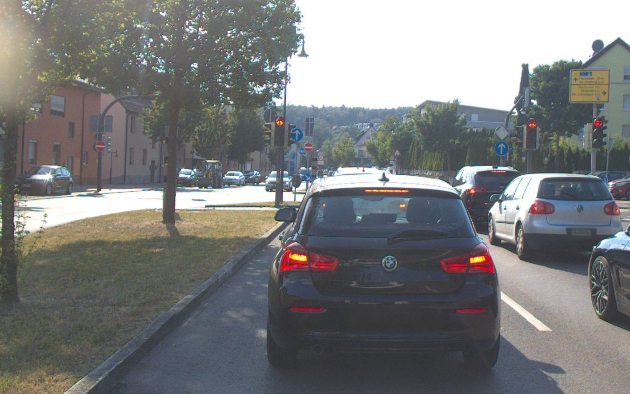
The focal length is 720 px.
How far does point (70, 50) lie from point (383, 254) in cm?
369

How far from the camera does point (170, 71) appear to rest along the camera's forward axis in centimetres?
1674

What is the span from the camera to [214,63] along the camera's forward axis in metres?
15.7

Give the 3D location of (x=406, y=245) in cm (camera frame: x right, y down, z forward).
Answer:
(64, 32, 498)

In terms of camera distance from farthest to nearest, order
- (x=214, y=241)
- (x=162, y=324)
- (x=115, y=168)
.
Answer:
(x=115, y=168) > (x=214, y=241) > (x=162, y=324)

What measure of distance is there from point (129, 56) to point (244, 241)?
5274 millimetres

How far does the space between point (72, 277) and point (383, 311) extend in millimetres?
5340

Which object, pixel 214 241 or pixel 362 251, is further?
pixel 214 241

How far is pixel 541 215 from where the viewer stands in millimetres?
11941

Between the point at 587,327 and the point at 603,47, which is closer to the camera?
the point at 587,327

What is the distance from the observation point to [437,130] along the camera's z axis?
6034 centimetres

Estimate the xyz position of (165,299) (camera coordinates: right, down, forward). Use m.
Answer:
(-1.57, 1.02, 7.68)

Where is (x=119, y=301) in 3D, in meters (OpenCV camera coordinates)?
(-1.99, 1.02, 7.50)

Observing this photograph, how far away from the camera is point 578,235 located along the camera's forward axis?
11644 millimetres

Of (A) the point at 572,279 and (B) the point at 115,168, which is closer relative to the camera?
(A) the point at 572,279

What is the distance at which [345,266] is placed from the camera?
16.1ft

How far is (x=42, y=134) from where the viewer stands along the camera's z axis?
154ft

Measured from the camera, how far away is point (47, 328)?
621 cm

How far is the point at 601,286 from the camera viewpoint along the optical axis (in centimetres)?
752

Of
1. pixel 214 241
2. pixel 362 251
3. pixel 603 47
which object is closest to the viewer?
pixel 362 251

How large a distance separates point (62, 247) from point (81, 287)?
486 centimetres

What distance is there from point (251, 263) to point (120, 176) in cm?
5238

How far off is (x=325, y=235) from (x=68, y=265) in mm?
6469
